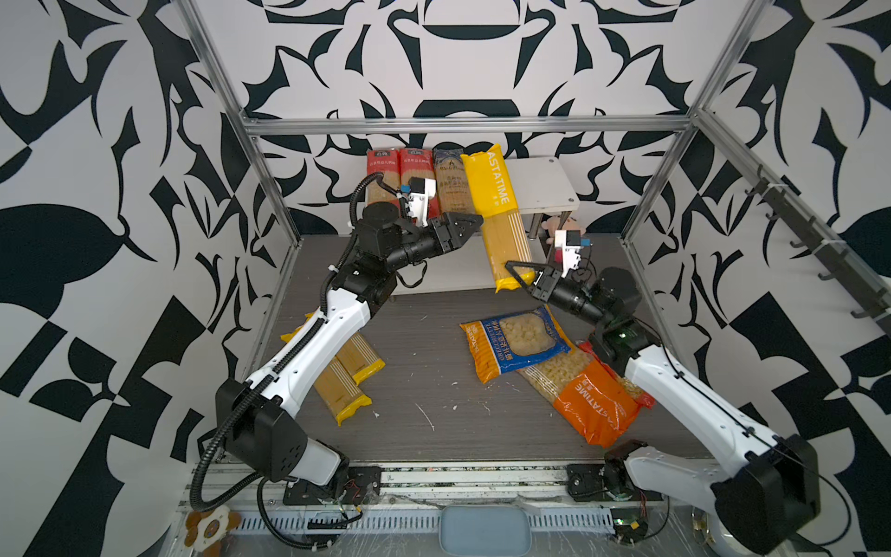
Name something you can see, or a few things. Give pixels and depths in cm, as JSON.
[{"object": "blue orange orecchiette bag", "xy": [498, 345], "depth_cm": 91.5}, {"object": "orange pasta bag", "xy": [590, 397], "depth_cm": 84.8}, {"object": "grey blue pad", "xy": [464, 528], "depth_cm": 68.0}]
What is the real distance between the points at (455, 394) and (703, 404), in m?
0.55
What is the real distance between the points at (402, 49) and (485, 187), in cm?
41.2
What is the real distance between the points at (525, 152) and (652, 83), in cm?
35.2
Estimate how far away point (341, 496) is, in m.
0.73
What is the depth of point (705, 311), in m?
0.92
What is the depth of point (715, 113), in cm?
89.7
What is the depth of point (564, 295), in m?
0.63
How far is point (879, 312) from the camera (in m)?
0.52
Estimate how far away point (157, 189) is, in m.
0.68
